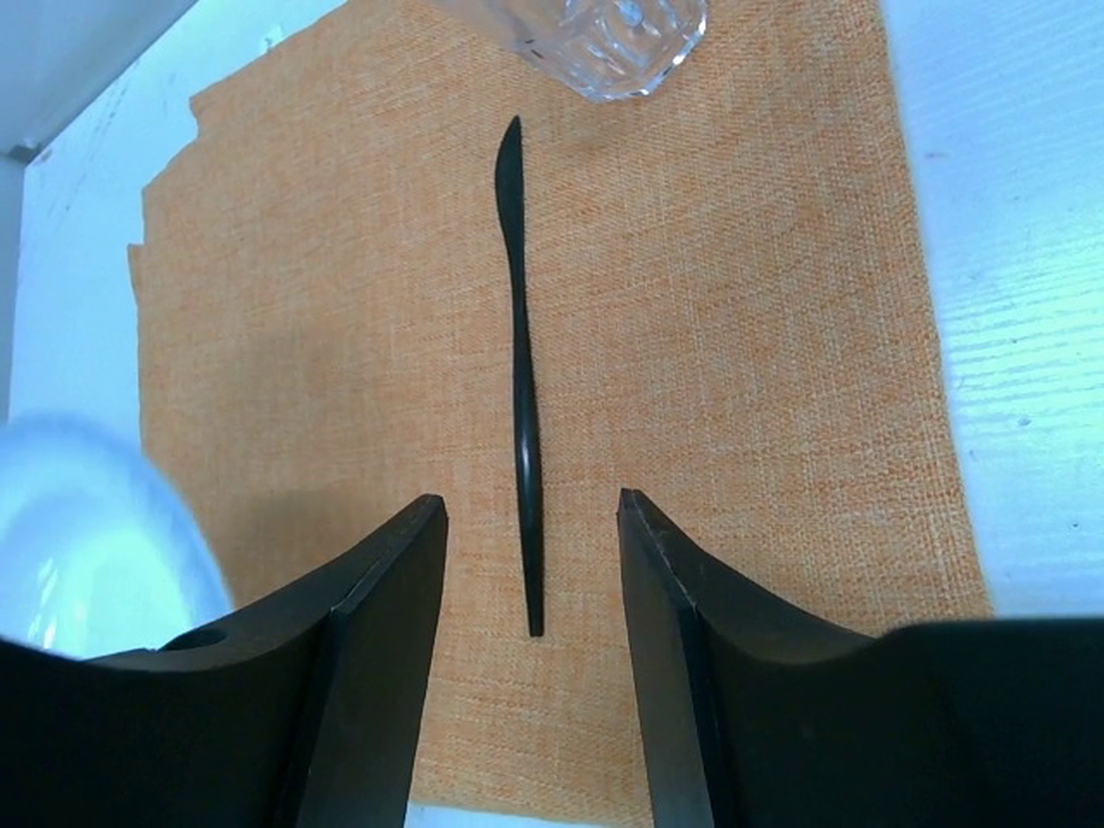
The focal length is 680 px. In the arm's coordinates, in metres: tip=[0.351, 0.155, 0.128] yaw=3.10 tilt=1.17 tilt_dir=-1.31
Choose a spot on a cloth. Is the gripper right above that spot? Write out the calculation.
Cloth: pixel (737, 349)
Going straight down, the gripper lands at: (703, 521)
Offset right in the picture ≈ 0.016 m
Offset up in the picture ≈ 0.054 m
Picture right, in the arm's axes = (cos(yaw), sin(yaw)) = (cos(3.10), sin(3.10)) = (-0.999, 0.042)
Picture up, in the arm's axes = (-sin(yaw), cos(yaw)) = (-0.042, -0.999)
Move = offset right × picture right + offset up × picture up = 0.016 × (-0.999, 0.042) + 0.054 × (-0.042, -0.999) = (-0.018, -0.053) m
Goal = tip + move = (0.351, 0.155) + (-0.018, -0.053) = (0.333, 0.102) m
Distance to move = √((-0.018)² + (-0.053)²) = 0.056 m
Lined up (within 0.02 m)? 0.056 ≥ 0.02, so no
